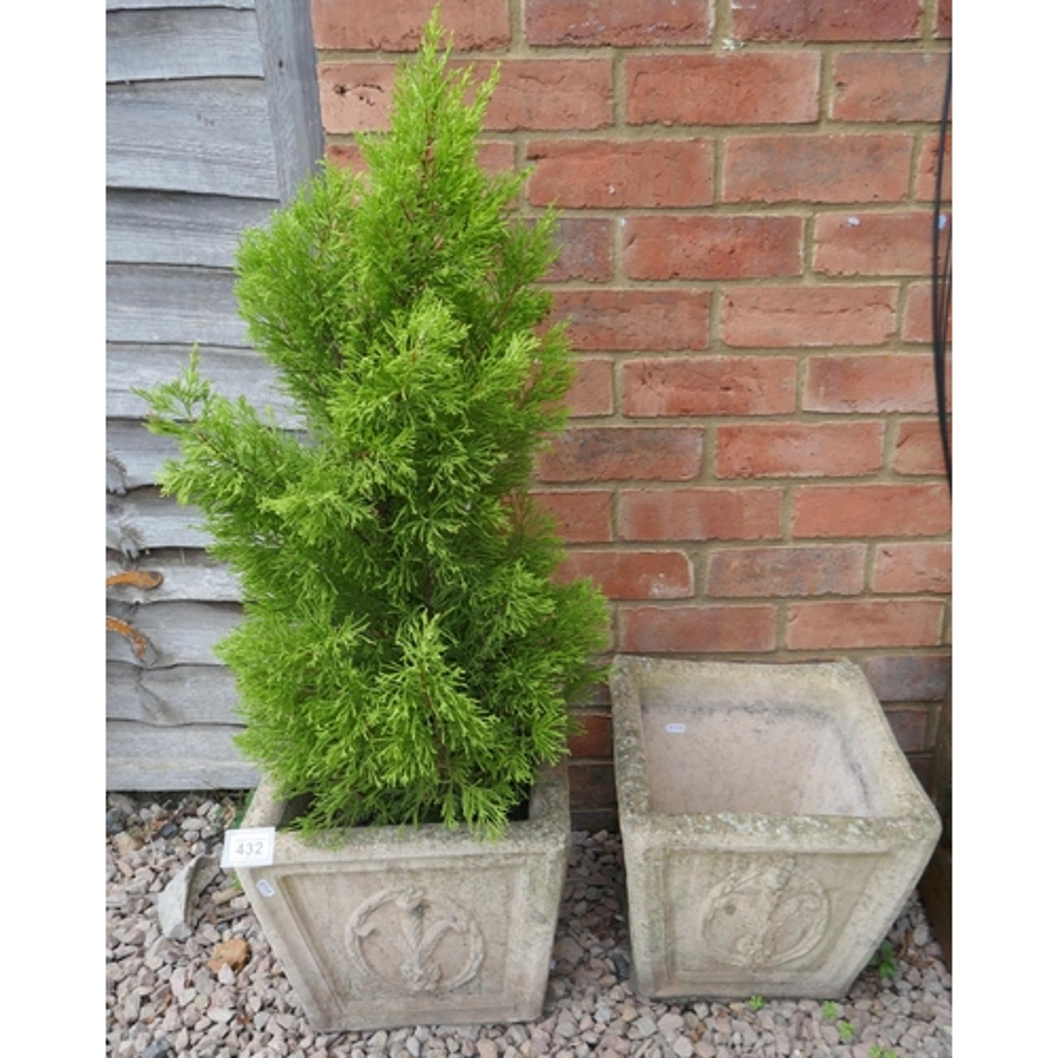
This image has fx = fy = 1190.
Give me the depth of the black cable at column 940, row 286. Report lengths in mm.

Somewhere near 1474 mm.

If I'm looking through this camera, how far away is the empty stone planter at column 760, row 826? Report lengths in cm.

That's 131.1 cm.

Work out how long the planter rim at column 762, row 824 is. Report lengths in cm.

Maybe 36.5 cm.

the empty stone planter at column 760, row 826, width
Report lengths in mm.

365 mm, roughly.

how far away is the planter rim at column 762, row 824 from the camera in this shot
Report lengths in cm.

It's about 131.3 cm away.

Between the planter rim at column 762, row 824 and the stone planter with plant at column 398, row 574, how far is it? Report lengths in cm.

Around 48.6 cm.

